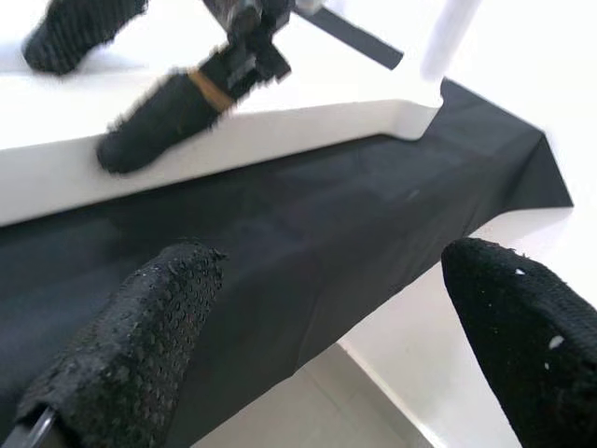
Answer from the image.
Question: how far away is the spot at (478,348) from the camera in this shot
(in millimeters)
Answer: About 85 mm.

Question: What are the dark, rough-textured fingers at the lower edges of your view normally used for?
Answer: They are normally used for gripping and holding objects.

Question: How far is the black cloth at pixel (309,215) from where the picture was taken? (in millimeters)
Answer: About 248 mm.

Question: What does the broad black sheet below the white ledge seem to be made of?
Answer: It seems to be made of a smooth, flexible material such as fabric or plastic sheeting.

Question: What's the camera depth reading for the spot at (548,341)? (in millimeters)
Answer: About 64 mm.

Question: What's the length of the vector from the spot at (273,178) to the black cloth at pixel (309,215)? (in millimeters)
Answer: About 37 mm.

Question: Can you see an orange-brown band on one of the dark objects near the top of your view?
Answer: Yes, there is one.

